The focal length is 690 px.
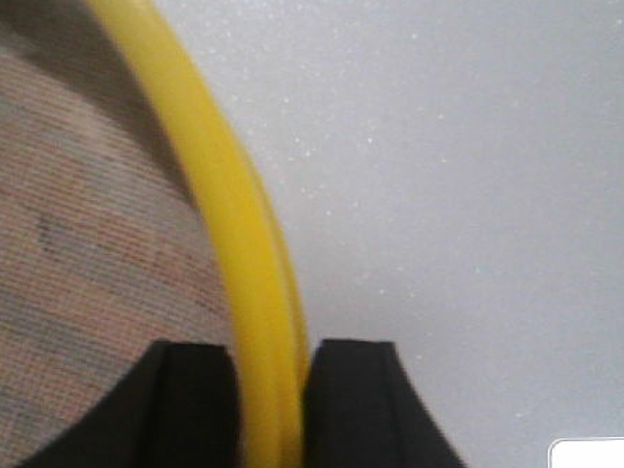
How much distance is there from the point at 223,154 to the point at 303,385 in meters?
0.036

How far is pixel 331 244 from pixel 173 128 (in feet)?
0.218

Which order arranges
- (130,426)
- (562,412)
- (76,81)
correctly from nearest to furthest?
(130,426)
(76,81)
(562,412)

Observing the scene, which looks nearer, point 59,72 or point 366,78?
point 59,72

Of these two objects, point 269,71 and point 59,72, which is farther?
point 269,71

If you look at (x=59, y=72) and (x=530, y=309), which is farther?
(x=530, y=309)

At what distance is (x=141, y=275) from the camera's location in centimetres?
12.9

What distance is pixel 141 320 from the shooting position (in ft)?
0.422

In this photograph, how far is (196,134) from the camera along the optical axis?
0.326ft

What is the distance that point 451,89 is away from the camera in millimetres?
161

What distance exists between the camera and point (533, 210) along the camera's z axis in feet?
0.524

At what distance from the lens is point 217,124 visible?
101 mm

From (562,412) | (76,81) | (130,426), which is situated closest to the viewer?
(130,426)

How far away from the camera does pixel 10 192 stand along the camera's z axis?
0.130m

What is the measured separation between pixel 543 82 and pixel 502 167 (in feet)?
0.070

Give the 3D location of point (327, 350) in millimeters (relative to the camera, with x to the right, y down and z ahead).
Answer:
(2, 19, 112)

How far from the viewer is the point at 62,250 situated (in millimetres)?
129

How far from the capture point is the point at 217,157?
9.9 cm

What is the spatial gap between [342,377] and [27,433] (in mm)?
65

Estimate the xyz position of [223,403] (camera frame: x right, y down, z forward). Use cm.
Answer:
(-1.2, 2.3, 9.5)

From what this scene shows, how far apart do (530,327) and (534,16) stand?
71mm

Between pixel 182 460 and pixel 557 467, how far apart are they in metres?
0.104

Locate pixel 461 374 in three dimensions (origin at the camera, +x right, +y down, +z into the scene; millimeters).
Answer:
(33, 31, 158)
